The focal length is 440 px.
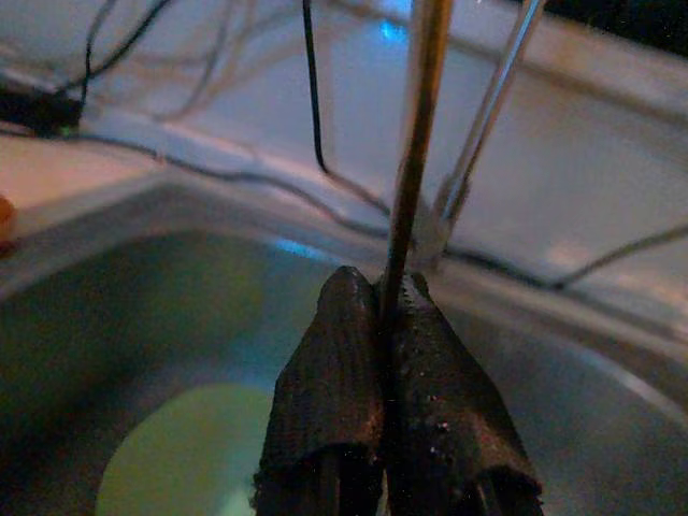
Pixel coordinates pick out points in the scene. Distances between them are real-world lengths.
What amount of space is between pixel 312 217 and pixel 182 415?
0.714 feet

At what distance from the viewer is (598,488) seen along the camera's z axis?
353 millimetres

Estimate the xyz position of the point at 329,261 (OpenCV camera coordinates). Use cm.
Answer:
(-1.1, 0.8, 38.4)

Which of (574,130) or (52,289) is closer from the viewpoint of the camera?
(52,289)

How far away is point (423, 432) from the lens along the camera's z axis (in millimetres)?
58

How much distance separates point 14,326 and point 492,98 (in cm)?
36.8

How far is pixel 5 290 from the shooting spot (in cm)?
22.1

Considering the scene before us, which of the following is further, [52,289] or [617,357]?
[617,357]

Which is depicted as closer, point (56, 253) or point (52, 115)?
point (56, 253)

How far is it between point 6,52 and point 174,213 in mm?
279

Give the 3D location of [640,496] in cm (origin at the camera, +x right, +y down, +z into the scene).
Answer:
(23.0, 18.8, 32.7)

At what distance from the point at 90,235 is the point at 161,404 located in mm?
161

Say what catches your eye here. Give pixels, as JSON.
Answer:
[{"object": "spoon", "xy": [414, 141]}]

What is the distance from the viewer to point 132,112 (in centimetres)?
45.4

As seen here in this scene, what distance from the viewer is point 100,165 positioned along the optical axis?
1.313 ft

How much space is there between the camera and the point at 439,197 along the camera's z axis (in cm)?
40.9

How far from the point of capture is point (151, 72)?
42.9 cm

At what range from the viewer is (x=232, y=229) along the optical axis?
0.371 metres
